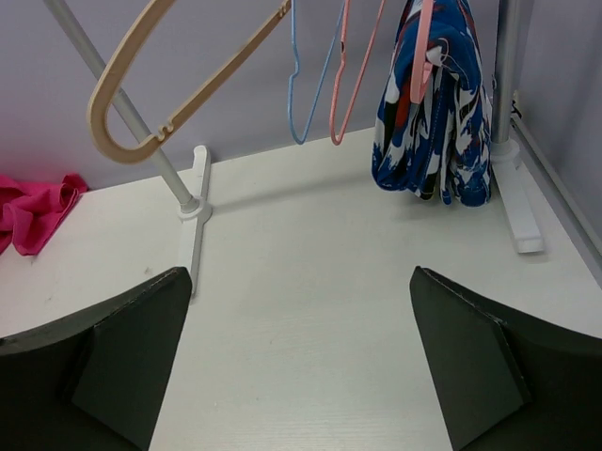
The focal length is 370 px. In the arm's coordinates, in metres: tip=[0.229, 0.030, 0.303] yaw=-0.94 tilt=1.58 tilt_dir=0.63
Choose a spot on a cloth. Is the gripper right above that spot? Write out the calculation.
Cloth: pixel (437, 138)
Spot straight below the gripper: (383, 438)
Offset right in the image ~ 0.120 m
Offset up in the image ~ 0.281 m
Image right, in the arm's axes = (cos(yaw), sin(yaw)) = (cos(-0.94), sin(-0.94)) = (0.590, -0.808)
Image up, in the arm's axes = (-sin(yaw), cos(yaw)) = (0.808, 0.590)
Move = offset right * image right + offset up * image up = 0.120 * (0.590, -0.808) + 0.281 * (0.808, 0.590) = (0.298, 0.069) m
New position = tip + move = (0.229, 0.030) + (0.298, 0.069) = (0.527, 0.099) m
Length of the move = sqrt(0.298**2 + 0.069**2) = 0.306 m
Lined up (within 0.02 m)? 0.306 >= 0.02, so no
